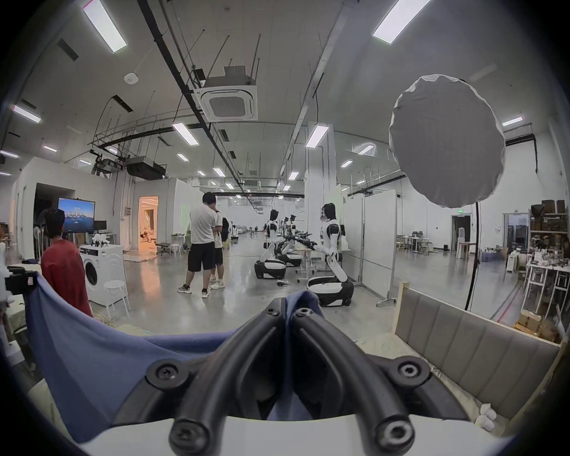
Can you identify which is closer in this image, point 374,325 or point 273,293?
point 374,325

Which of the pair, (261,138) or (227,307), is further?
(261,138)

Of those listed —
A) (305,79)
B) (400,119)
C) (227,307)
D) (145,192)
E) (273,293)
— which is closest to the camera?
(400,119)

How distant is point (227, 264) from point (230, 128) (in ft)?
17.565

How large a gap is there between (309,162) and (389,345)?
247.08 inches

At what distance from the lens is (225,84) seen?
78.89 inches

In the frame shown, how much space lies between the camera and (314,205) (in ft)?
20.315

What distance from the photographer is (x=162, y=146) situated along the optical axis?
630.3 cm

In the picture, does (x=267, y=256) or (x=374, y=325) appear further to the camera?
(x=267, y=256)

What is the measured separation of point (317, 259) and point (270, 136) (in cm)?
539.8

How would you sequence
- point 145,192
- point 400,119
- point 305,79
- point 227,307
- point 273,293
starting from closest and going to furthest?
point 400,119
point 227,307
point 273,293
point 305,79
point 145,192

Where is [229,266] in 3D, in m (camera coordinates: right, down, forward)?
(-1.635, 1.130, 4.818)

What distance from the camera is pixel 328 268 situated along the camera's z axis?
4785 millimetres

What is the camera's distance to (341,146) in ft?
23.302

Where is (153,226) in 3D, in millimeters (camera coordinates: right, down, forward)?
(-5949, -53, 6404)

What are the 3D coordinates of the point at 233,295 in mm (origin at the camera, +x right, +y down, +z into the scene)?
(-905, 1168, 2783)

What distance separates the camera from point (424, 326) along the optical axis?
661 mm

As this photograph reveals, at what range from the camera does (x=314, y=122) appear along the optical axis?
5.827 metres

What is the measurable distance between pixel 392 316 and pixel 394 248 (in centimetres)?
101.2

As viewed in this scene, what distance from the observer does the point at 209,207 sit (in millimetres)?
2556

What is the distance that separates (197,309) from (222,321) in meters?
0.508

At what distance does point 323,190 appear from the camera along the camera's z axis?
618.4 centimetres

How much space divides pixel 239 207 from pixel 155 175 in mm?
4174
